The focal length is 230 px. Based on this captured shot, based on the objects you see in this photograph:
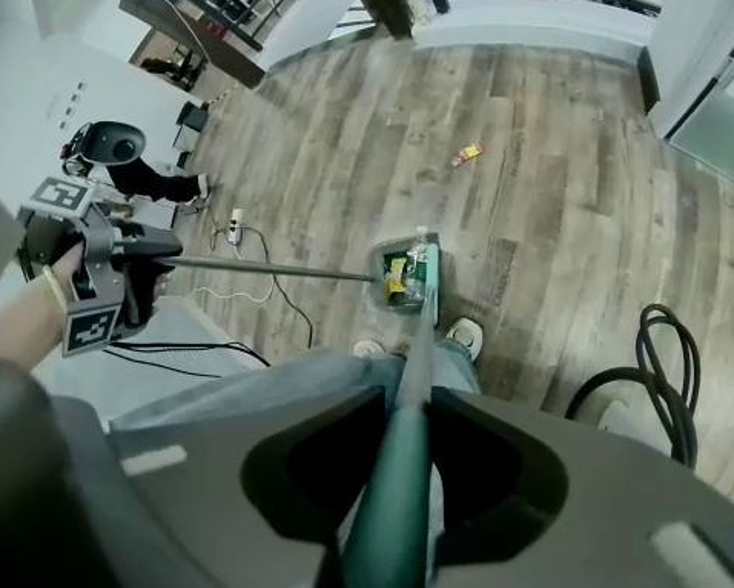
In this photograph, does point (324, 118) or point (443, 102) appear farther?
point (324, 118)

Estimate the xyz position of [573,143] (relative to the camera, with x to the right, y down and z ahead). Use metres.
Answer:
(0.672, -0.505, 0.497)

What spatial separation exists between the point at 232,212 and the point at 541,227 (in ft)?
5.826

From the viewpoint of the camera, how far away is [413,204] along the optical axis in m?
0.808

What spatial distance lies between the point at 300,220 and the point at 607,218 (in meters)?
1.254

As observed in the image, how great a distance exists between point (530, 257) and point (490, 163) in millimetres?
356

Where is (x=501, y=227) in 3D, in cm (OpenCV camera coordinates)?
(42.6, -21.1, 64.8)

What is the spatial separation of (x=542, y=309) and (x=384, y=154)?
0.842 meters

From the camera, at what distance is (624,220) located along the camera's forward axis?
0.433 meters

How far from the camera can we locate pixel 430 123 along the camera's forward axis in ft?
2.518

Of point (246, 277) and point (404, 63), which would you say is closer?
point (404, 63)

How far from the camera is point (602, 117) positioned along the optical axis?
42.2 cm

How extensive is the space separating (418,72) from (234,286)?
1573mm

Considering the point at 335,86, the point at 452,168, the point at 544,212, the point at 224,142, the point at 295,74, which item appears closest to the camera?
the point at 544,212

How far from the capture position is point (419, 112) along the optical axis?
0.791 meters

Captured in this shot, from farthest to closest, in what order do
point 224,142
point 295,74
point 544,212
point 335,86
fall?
point 224,142, point 295,74, point 335,86, point 544,212

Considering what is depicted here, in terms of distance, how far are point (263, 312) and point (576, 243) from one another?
1433 mm

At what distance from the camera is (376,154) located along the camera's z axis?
89.6 cm

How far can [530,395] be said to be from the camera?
603mm

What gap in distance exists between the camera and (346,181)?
0.975 metres

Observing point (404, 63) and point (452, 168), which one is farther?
point (404, 63)

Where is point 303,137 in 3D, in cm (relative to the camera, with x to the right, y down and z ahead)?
(-38.3, -85.9, 114.8)

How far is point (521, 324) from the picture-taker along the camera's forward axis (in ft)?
2.040
